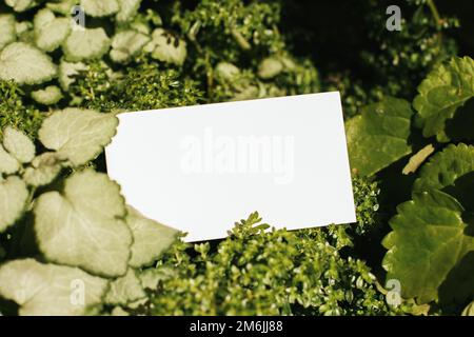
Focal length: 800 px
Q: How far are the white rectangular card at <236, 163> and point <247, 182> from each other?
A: 0.8 cm
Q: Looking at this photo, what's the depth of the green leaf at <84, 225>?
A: 26.9 cm
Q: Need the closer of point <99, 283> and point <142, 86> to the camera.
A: Point <99, 283>
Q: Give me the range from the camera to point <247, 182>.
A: 30.3 cm
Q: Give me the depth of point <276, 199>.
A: 30.3 cm
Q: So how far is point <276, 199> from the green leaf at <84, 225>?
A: 7.5 cm
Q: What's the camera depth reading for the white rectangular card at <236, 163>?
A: 30.4 cm
